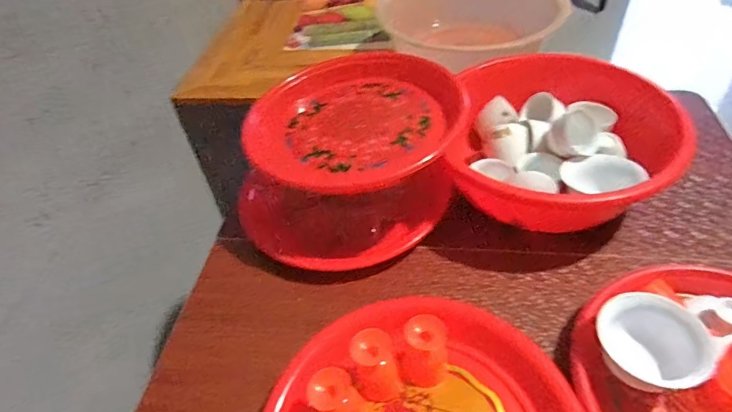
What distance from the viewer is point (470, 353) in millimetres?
422

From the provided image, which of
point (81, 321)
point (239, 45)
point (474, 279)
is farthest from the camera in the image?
point (239, 45)

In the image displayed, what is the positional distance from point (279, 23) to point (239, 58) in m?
0.15

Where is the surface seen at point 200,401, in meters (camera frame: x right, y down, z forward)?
(-0.155, 0.183, 0.426)

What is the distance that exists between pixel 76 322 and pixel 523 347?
2.026 ft

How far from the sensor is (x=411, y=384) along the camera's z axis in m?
0.41

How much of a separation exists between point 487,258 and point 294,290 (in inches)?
8.70

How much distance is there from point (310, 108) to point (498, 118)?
0.25 metres

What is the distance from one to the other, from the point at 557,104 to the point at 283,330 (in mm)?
441

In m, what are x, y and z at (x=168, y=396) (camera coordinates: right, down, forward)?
(-0.185, 0.179, 0.427)

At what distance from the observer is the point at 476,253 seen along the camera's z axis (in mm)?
516

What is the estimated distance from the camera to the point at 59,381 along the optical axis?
0.63m

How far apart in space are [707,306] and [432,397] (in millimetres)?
265

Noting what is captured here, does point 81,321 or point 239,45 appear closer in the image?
point 81,321

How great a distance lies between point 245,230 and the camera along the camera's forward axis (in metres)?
0.54

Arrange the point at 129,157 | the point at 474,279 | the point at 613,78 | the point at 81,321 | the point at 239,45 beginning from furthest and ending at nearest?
the point at 239,45, the point at 129,157, the point at 81,321, the point at 613,78, the point at 474,279

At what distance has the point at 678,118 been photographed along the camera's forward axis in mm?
497

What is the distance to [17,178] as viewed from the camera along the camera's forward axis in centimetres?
56.3

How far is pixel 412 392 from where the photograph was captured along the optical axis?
0.41 metres

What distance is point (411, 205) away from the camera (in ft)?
1.75

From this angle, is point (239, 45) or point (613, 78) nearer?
point (613, 78)

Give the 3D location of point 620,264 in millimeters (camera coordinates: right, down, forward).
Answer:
(268, 62, 480)

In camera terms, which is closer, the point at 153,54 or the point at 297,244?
the point at 297,244
